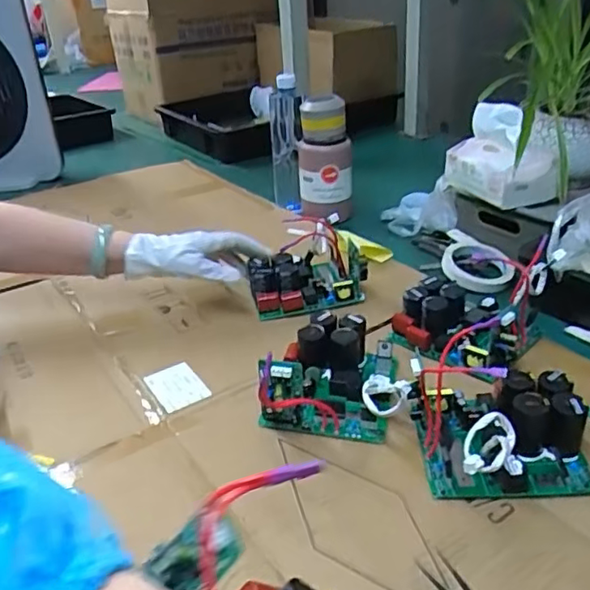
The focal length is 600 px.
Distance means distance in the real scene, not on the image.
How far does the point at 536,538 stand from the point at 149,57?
5.332 ft

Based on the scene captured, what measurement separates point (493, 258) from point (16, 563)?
2.466ft

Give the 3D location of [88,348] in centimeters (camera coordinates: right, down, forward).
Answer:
(-24.6, 6.4, 71.8)

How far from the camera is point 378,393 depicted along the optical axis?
576 mm

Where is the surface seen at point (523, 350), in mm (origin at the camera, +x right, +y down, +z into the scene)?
(259, 63, 681)

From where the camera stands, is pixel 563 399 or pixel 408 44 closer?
pixel 563 399

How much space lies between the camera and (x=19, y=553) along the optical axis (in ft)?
0.788

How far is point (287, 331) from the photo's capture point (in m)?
0.753

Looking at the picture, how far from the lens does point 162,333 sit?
2.445ft

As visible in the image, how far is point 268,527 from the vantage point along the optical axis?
1.580 feet

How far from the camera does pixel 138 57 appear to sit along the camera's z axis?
1.741 meters

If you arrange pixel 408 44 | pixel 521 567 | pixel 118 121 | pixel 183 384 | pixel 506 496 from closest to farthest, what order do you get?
pixel 521 567 → pixel 506 496 → pixel 183 384 → pixel 408 44 → pixel 118 121

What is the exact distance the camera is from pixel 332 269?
85.3 centimetres

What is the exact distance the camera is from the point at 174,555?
303 mm

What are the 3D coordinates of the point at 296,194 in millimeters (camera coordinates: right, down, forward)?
(2, -183, 1090)

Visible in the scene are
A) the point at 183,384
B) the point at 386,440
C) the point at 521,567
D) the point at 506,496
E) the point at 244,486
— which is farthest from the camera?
the point at 183,384

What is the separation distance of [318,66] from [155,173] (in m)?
0.520

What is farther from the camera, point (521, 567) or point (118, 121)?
point (118, 121)

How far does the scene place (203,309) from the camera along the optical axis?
774mm

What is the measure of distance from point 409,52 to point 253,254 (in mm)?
942

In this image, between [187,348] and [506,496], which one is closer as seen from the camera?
[506,496]

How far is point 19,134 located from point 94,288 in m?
0.721

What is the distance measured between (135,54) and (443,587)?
1695 millimetres
